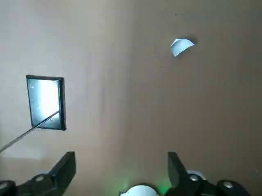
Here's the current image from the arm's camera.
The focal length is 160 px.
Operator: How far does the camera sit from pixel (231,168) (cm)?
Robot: The depth is 64.9 centimetres.
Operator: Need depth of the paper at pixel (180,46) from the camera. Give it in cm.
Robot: Approximately 51.5 centimetres.
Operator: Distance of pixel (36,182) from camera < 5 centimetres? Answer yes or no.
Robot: no
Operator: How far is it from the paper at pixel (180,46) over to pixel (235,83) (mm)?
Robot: roughly 238 millimetres
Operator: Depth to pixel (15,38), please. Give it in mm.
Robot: Maybe 537 millimetres.
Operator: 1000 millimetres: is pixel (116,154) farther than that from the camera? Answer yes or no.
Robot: no
